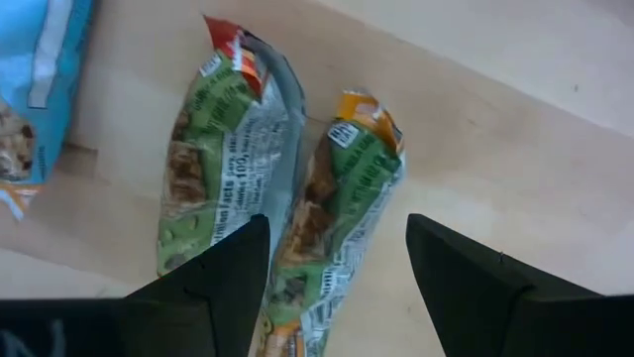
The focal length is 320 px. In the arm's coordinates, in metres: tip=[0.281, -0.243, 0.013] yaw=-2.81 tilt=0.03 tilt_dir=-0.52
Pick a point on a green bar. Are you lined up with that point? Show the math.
Green bar: pixel (341, 207)
Where the gripper would land: (346, 231)
Gap right in the picture ~ -0.002 m
Gap up in the picture ~ 0.011 m
Picture right, in the arm's axes = (cos(yaw), sin(yaw)) = (cos(-2.81), sin(-2.81)) = (-0.946, -0.326)
Picture up, in the arm's axes = (-sin(yaw), cos(yaw)) = (0.326, -0.946)
Move = gap right * picture right + gap up * picture up = -0.002 * (-0.946, -0.326) + 0.011 * (0.326, -0.946) = (0.005, -0.010) m
New position = tip + move = (0.281, -0.243) + (0.005, -0.010) = (0.286, -0.253) m
Distance to move = sqrt(0.005**2 + (-0.010)**2) = 0.011 m
Lined up (within 0.02 m)? 0.011 < 0.02, so yes
